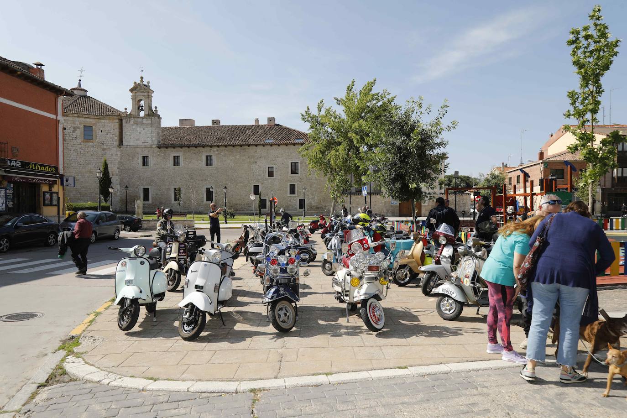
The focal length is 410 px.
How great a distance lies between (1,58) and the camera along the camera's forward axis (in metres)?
23.1

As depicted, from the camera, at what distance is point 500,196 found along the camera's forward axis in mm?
14492

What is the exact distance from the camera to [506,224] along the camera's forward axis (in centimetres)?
461

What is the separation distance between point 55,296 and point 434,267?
731 cm

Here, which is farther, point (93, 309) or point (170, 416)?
point (93, 309)

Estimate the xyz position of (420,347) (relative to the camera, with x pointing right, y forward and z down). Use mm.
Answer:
(1318, 5086, 1705)

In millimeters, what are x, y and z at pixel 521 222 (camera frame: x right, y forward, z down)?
(2232, 4426, 149)

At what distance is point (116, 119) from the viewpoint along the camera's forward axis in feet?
174

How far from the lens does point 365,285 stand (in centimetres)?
568

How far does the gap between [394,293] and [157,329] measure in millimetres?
4442

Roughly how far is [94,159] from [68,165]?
3.03 metres

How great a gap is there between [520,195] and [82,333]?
13168 millimetres

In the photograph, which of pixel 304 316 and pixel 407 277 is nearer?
pixel 304 316

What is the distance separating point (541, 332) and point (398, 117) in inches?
465

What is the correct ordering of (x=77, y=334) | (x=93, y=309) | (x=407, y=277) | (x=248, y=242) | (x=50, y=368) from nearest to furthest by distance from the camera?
1. (x=50, y=368)
2. (x=77, y=334)
3. (x=93, y=309)
4. (x=407, y=277)
5. (x=248, y=242)

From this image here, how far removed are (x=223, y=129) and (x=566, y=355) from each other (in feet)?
180

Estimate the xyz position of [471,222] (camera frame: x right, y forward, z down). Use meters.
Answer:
(6.90, 18.08, 0.57)

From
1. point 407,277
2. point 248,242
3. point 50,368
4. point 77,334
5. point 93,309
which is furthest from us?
point 248,242

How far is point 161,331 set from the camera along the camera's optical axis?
233 inches

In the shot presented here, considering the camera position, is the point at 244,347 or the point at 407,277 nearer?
the point at 244,347

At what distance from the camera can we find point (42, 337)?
5820mm

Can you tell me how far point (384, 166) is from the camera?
15070mm

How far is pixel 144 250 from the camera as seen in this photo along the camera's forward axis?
20.7ft
